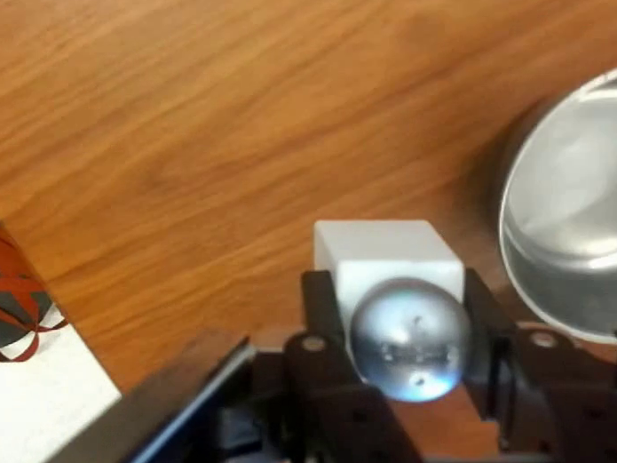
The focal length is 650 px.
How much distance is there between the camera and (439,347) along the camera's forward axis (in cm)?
14.3

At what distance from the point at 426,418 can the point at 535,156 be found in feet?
0.481

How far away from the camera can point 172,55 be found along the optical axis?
28.1cm

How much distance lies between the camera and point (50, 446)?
3.936 feet

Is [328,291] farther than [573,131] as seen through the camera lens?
No

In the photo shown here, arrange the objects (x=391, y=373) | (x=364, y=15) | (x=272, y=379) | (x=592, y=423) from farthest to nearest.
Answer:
(x=364, y=15) → (x=391, y=373) → (x=272, y=379) → (x=592, y=423)

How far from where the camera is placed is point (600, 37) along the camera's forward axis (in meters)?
0.286

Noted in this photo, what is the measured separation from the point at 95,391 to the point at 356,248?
1.117 m

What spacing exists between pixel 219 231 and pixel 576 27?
18.0 centimetres

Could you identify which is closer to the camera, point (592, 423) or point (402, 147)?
point (592, 423)

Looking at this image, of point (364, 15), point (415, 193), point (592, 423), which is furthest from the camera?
point (415, 193)

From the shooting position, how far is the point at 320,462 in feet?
0.331

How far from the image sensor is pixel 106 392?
1.168 metres

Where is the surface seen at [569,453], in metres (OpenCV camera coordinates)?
(0.036, 0.030, 0.090)

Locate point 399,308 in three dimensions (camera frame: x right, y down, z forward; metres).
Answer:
(0.020, 0.017, 0.145)

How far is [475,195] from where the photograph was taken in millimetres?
306

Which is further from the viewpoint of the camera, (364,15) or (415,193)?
(415,193)

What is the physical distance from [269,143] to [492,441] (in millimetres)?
191

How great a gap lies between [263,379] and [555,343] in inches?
2.31

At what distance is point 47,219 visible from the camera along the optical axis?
0.301 m

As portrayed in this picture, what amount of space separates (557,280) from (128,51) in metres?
0.222

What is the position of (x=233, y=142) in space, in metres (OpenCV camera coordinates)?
(-0.034, -0.040, 0.294)

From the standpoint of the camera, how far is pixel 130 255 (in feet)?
1.014
